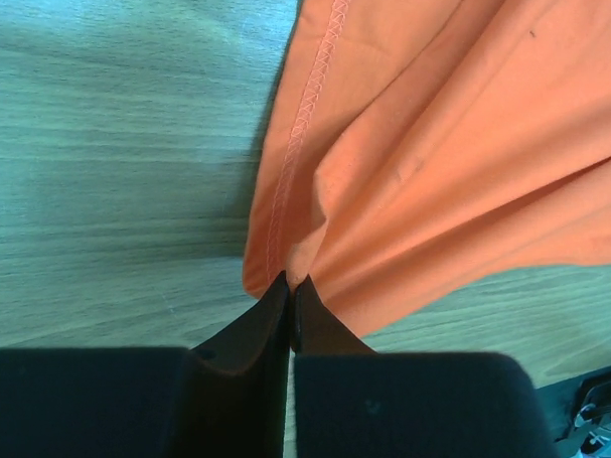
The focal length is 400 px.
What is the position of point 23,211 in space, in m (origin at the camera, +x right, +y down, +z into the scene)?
(-0.096, -0.006, 0.135)

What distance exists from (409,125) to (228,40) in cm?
8.5

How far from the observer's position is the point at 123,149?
14.0 cm

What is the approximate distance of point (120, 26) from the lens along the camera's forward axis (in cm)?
12.6

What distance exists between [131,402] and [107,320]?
0.486 feet

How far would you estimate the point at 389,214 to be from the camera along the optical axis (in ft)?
0.64

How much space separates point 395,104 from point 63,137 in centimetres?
12.9

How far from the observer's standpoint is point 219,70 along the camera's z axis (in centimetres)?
14.3

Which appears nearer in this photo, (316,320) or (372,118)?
(316,320)

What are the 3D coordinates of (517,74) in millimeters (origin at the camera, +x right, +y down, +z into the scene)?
(105, -76, 192)

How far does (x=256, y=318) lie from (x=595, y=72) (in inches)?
9.04

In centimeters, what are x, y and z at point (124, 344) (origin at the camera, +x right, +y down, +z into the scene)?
(-7.8, 5.0, 16.8)

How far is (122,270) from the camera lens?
0.511ft

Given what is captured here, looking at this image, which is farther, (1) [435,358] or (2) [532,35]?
(2) [532,35]

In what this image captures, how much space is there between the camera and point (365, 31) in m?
0.16

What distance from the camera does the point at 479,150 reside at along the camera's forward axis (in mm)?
201

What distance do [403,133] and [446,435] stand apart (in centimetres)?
16.3

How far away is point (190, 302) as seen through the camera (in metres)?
0.17

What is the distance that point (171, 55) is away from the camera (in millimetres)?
135

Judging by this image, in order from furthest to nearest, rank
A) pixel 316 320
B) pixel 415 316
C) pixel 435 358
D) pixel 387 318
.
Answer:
pixel 415 316 → pixel 387 318 → pixel 316 320 → pixel 435 358

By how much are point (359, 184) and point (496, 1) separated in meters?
0.10

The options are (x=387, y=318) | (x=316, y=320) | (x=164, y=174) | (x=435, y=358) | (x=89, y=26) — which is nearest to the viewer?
(x=435, y=358)
